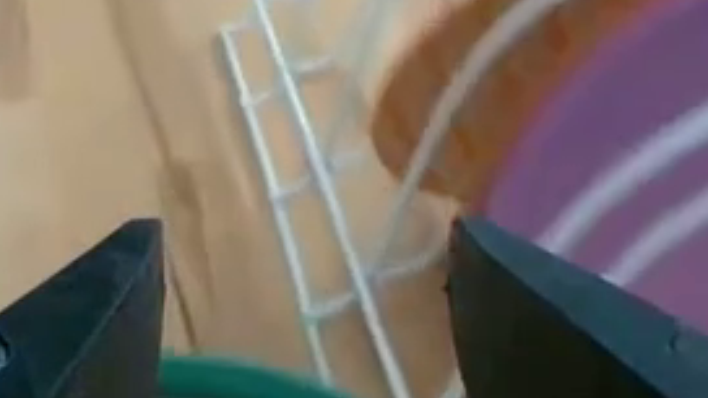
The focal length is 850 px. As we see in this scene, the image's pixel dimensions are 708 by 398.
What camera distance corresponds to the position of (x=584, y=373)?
0.255 ft

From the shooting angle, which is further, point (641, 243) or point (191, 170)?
point (191, 170)

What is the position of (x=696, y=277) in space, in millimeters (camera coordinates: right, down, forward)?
(112, 25, 300)

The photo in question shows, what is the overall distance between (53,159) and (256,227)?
0.108m

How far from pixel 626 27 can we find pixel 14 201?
280mm

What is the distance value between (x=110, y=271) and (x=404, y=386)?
0.903 ft

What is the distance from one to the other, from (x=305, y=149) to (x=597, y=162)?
19.6 centimetres

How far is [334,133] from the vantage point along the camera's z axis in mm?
443

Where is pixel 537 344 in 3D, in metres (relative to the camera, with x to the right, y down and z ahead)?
(0.017, 0.014, 0.086)

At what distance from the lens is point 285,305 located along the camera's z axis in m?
0.368

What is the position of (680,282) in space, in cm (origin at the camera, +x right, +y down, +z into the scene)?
(10.7, 2.7, 29.8)

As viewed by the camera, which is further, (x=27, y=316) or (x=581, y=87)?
(x=581, y=87)

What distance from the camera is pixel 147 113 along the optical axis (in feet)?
1.451

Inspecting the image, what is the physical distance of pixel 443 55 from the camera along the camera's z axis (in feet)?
0.958

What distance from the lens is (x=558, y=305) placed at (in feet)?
0.274

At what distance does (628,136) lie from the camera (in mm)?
265

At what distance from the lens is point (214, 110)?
0.451m

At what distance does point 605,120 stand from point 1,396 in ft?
0.737

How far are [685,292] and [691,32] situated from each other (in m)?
0.093

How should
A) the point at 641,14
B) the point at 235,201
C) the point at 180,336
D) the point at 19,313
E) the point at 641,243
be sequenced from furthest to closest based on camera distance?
1. the point at 235,201
2. the point at 180,336
3. the point at 641,243
4. the point at 641,14
5. the point at 19,313

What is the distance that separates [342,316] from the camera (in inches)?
14.53

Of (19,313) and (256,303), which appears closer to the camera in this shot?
(19,313)

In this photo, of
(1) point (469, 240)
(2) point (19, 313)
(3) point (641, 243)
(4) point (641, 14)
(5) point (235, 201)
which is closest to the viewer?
(2) point (19, 313)
